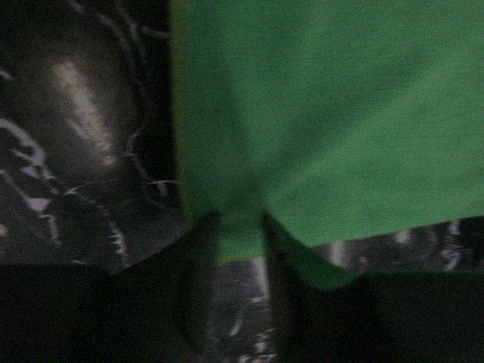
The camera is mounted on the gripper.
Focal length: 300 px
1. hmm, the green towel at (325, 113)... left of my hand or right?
right
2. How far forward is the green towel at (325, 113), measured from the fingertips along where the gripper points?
27 mm
